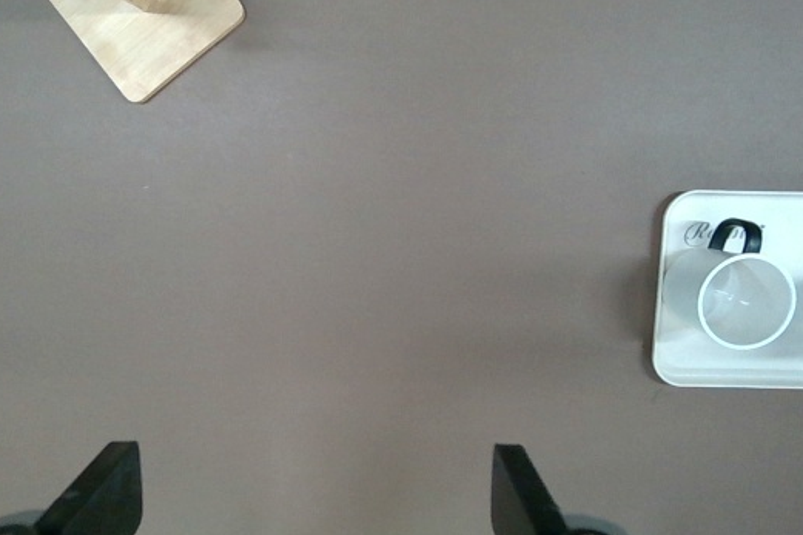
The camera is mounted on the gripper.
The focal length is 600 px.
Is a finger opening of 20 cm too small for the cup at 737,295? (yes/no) no
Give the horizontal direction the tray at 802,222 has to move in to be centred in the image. left
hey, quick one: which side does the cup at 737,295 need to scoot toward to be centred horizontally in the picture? left
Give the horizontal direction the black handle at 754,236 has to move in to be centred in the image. left
